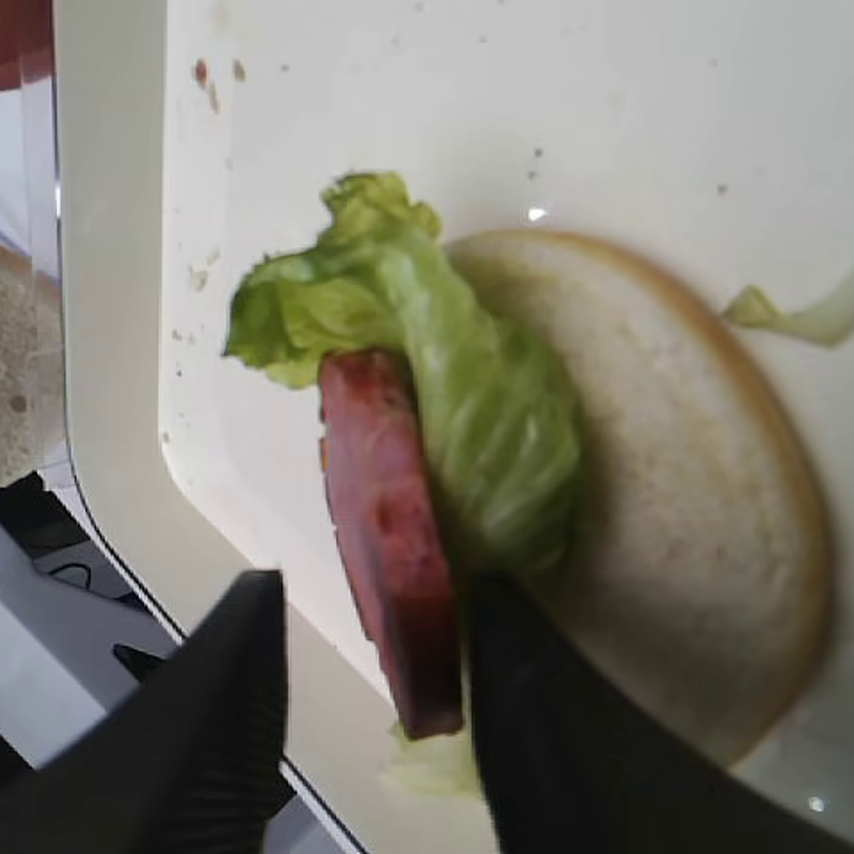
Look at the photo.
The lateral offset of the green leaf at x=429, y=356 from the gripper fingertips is 7 mm to the right.
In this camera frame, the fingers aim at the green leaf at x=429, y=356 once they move up.
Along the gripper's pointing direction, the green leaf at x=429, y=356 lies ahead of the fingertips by 11 mm.
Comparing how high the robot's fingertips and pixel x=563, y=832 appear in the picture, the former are higher.
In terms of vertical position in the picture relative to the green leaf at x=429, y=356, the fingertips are further down.
